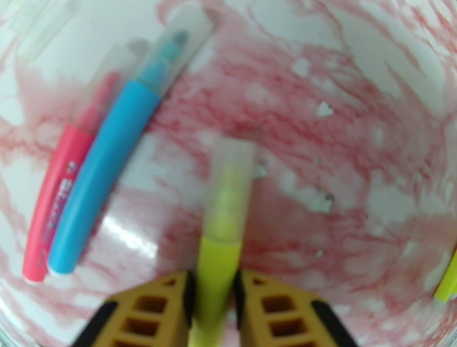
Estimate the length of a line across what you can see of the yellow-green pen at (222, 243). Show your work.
True size: about 1.5 cm
Edge pixels: (200, 240), (241, 246)
Apparent size = sqrt((241 - 200)^2 + (246 - 240)^2) = 41 px
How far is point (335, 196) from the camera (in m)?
0.089
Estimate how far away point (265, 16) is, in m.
0.085
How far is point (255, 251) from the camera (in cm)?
9.2
